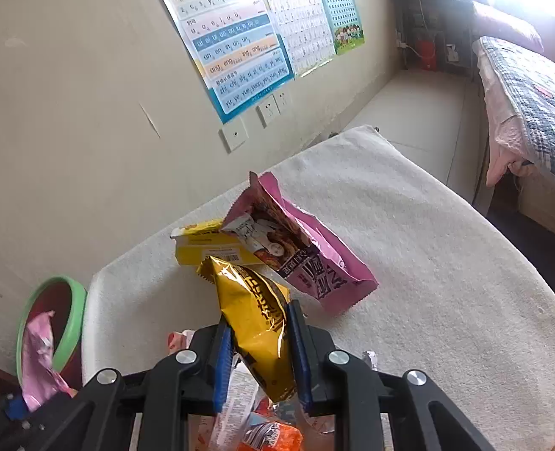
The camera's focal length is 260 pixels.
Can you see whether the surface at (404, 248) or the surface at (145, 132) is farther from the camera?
The surface at (145, 132)

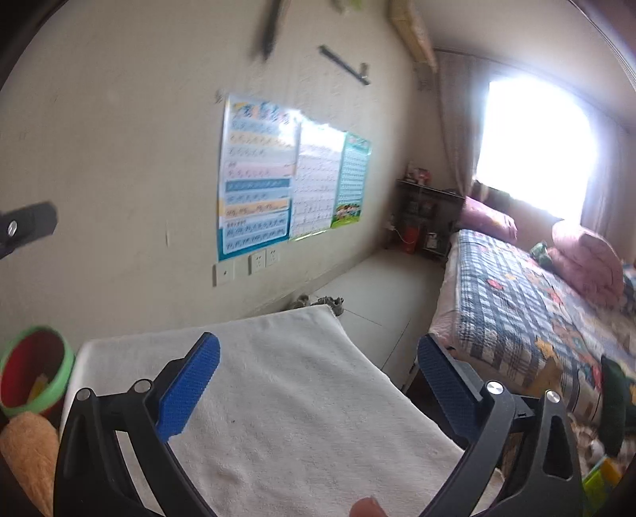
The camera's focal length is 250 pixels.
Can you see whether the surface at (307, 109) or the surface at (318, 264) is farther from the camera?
The surface at (318, 264)

